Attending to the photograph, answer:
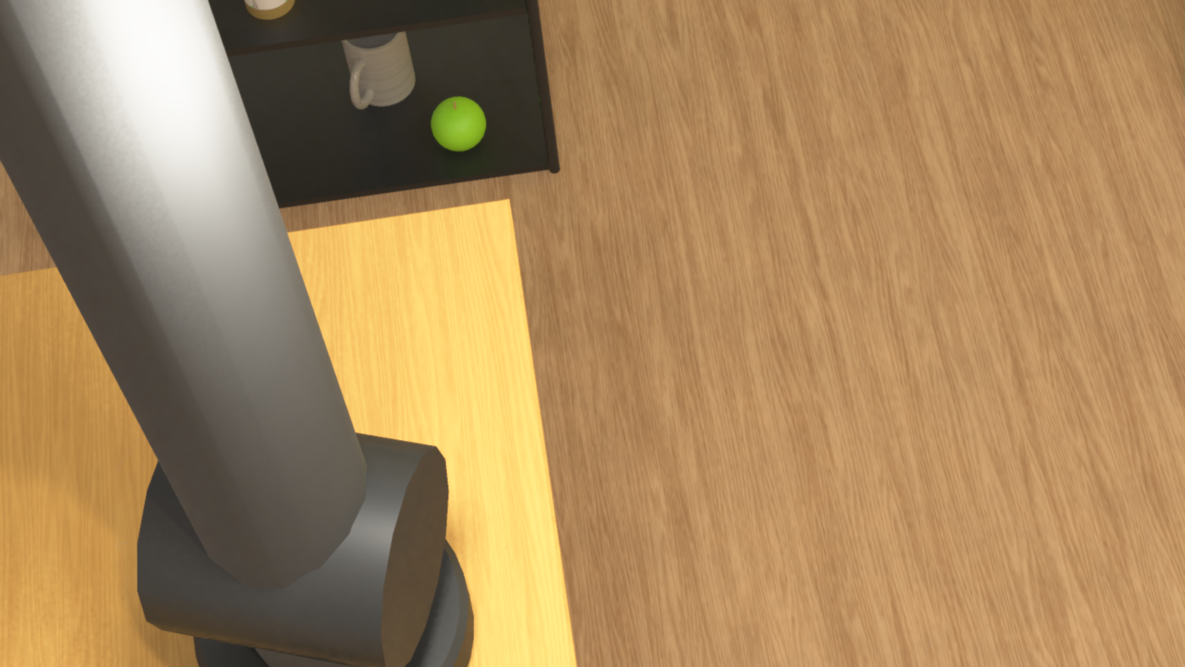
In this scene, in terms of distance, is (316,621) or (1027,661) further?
(1027,661)

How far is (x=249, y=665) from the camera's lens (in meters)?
1.036

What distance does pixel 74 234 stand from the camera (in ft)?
2.257

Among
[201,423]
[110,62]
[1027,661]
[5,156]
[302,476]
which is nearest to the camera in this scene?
[110,62]

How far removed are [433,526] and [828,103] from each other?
4.651ft

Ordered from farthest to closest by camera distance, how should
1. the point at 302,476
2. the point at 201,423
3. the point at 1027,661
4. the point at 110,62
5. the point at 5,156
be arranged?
the point at 1027,661 → the point at 302,476 → the point at 201,423 → the point at 5,156 → the point at 110,62

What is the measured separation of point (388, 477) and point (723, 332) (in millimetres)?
1262

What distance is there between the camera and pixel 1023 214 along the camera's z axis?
2.225 m

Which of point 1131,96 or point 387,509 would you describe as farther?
point 1131,96

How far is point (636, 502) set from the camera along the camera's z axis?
2073 mm

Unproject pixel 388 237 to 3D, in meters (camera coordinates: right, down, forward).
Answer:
(-0.120, -0.057, 1.212)

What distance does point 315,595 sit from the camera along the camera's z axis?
924 millimetres

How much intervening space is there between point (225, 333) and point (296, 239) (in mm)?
470

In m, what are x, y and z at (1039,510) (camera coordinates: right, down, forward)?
(0.444, 0.176, 2.039)

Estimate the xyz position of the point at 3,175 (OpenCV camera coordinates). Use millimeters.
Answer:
(-672, -180, 2344)

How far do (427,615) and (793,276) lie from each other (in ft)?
4.095

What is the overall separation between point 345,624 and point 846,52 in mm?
1556

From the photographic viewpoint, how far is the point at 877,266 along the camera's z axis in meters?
2.203

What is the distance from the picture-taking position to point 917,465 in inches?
81.68

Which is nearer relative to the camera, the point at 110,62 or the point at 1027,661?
the point at 110,62

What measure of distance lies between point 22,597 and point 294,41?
105.3cm

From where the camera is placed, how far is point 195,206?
69.0cm

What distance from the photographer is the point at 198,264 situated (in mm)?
712
